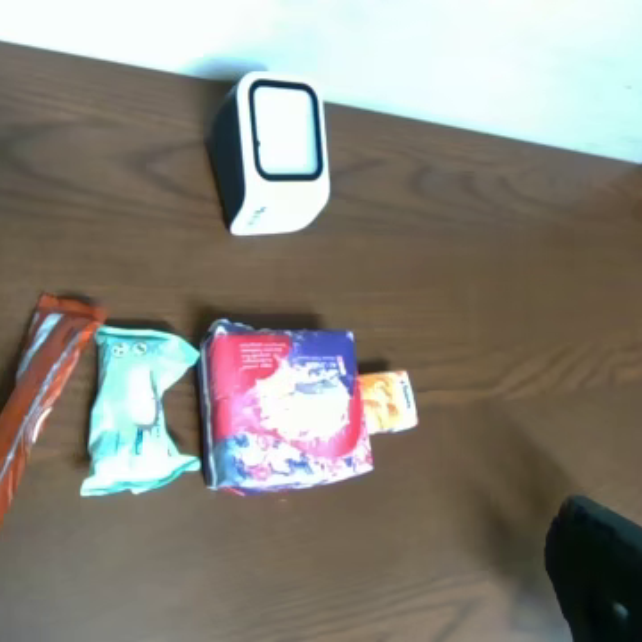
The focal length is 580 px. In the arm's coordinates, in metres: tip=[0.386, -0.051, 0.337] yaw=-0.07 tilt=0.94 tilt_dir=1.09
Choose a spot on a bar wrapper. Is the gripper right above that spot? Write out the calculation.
Bar wrapper: at (286, 434)
Spot straight below the gripper: (8, 540)
Error right in the picture ≈ 0.173 m
Error up in the picture ≈ 0.077 m
Picture right, in the arm's axes = (cos(yaw), sin(yaw)) = (cos(-0.07), sin(-0.07)) = (0.998, -0.070)
Picture up, in the arm's axes = (-sin(yaw), cos(yaw)) = (0.070, 0.998)
Move = error right × picture right + error up × picture up = 0.173 × (0.998, -0.070) + 0.077 × (0.070, 0.998) = (0.178, 0.065) m
Target = tip + move = (0.386, -0.051) + (0.178, 0.065) = (0.564, 0.014) m
Length of the move = √(0.178² + 0.065²) = 0.189 m
Lined up (within 0.02 m)? 0.189 ≥ 0.02, so no
